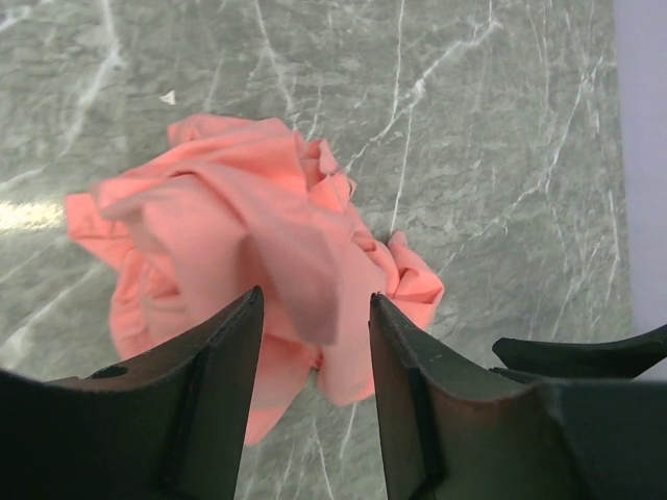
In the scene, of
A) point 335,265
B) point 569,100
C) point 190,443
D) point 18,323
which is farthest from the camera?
point 569,100

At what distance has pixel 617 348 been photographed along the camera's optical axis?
28.0 cm

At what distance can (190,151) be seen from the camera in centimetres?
24.7

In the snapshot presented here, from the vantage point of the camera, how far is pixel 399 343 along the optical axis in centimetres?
9.7

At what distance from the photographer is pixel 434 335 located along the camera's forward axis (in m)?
0.409

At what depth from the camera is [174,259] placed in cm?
17.6

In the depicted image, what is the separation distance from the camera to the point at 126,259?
10.58 inches

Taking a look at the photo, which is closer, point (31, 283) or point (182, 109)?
point (31, 283)

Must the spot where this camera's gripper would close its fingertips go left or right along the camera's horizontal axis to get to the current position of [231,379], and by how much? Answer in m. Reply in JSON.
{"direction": "left", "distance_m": 0.019}

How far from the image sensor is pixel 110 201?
21.6cm

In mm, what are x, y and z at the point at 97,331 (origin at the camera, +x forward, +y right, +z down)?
(269, -156, 53)

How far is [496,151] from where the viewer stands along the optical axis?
1.472ft

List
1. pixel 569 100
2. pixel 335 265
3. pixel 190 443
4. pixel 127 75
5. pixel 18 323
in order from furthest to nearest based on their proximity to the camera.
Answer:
pixel 569 100 → pixel 127 75 → pixel 18 323 → pixel 335 265 → pixel 190 443

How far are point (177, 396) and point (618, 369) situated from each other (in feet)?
1.035

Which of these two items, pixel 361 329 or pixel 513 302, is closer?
pixel 361 329

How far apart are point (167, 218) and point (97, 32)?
0.178m

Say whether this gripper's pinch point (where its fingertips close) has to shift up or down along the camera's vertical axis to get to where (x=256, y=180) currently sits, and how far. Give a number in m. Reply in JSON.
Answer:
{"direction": "up", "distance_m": 0.056}

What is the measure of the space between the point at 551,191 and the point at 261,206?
43.1 cm

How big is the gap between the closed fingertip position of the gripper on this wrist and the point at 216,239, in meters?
0.062

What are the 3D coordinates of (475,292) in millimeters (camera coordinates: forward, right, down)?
(436, 154, 42)

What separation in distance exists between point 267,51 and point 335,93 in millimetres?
65

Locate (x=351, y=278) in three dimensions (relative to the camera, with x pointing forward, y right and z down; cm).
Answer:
(26.6, 1.3, 1.7)

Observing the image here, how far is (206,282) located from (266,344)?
0.272 ft

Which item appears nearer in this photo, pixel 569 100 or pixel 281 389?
pixel 281 389

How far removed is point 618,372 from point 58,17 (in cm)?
44.1

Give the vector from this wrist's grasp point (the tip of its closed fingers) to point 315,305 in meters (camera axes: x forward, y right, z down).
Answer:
(0.037, -0.002, 0.007)

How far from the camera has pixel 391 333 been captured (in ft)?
0.338
